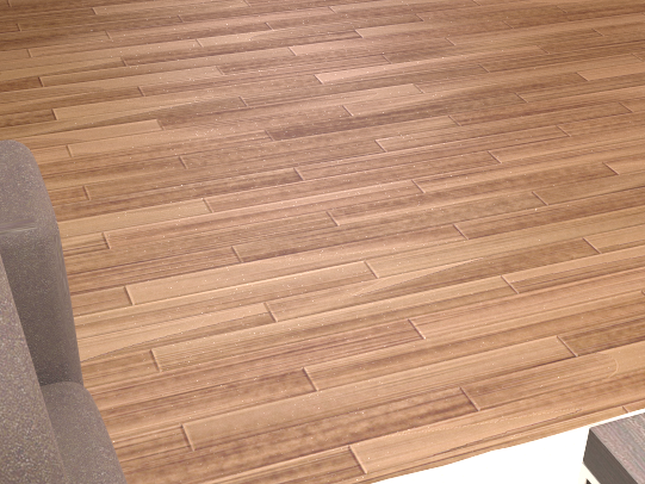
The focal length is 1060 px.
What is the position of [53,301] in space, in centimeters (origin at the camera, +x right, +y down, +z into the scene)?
(-33, 7, 131)

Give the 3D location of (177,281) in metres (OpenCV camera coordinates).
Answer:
(-0.34, 0.09, 2.50)

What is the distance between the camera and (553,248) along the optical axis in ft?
8.71

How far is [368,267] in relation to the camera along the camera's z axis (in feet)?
8.42

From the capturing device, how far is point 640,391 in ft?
7.15

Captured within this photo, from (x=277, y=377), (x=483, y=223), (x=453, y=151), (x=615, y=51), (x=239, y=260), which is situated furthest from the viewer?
(x=615, y=51)

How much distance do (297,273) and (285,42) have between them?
4.89ft

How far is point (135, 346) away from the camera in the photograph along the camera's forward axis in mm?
2290

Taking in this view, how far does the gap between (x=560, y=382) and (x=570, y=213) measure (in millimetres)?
724

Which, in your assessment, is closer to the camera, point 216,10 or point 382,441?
point 382,441

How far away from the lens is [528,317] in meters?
2.40

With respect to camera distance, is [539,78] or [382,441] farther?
[539,78]

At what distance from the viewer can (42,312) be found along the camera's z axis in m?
1.31

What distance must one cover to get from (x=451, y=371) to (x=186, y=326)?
60cm

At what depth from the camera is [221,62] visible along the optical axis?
11.9 feet

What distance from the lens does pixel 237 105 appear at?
11.0 feet

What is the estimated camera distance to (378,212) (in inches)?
110

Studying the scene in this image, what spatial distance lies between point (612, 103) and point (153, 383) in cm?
193

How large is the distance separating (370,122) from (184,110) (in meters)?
0.58

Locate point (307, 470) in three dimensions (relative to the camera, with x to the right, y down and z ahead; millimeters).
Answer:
(-29, 430, 1971)

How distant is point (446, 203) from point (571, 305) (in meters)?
0.53

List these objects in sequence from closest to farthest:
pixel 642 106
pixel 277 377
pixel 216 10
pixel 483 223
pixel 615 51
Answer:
pixel 277 377, pixel 483 223, pixel 642 106, pixel 615 51, pixel 216 10

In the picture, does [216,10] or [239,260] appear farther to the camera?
[216,10]
